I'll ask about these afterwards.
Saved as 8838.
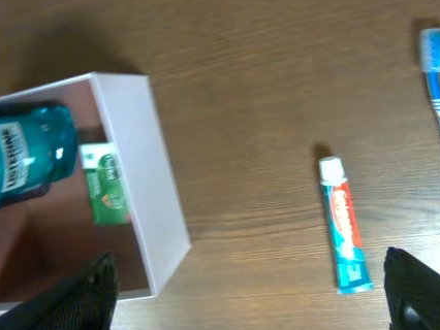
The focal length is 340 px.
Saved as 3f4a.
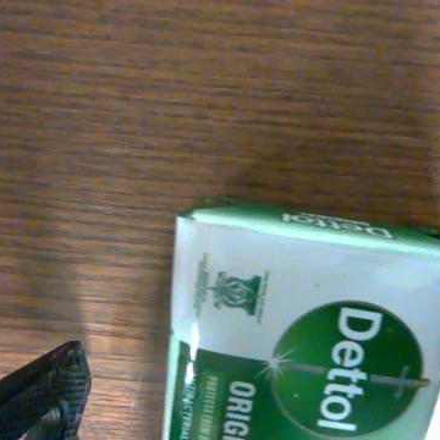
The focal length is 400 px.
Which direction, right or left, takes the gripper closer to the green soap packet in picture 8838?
left

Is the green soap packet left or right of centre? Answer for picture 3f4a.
right

